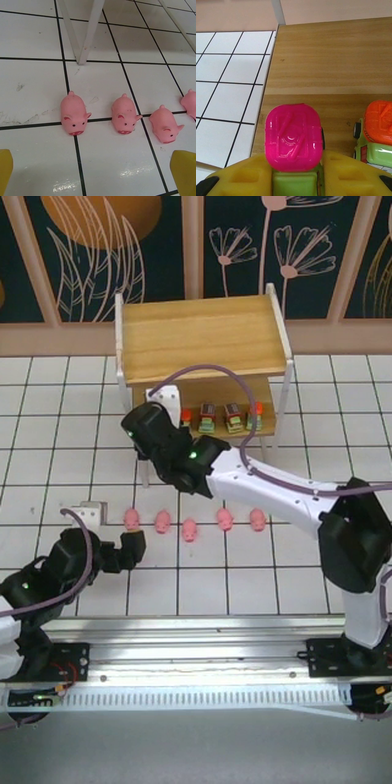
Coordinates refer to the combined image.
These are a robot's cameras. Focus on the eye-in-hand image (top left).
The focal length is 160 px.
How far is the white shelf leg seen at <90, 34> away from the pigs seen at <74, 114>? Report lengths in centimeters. 10.2 centimeters.
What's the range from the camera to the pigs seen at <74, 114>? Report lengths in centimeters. 17.9 centimeters.
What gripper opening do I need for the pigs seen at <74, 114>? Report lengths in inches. 1.5 inches.
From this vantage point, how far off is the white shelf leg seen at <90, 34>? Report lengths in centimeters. 20.2 centimeters.
